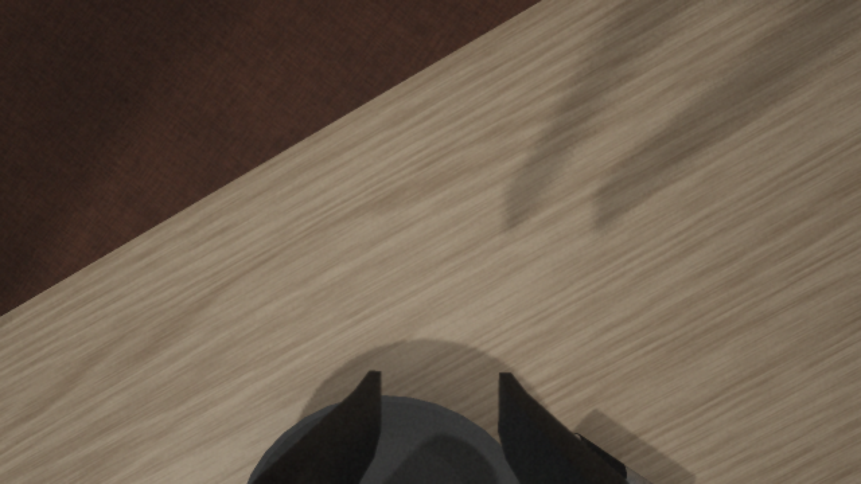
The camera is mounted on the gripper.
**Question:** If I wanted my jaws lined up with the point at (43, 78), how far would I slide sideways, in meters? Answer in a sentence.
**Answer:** The left-right offset of the point at (43, 78) with respect to the end effector is 0.213 meters left.

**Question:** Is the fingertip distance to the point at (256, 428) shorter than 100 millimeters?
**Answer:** no

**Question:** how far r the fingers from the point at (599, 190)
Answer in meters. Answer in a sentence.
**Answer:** The gap between the jaw tips and the point at (599, 190) is about 0.138 meters.

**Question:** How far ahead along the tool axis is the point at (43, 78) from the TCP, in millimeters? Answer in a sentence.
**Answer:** In the gripper's forward direction, the gap from the tips to the point at (43, 78) measures 82 millimeters.

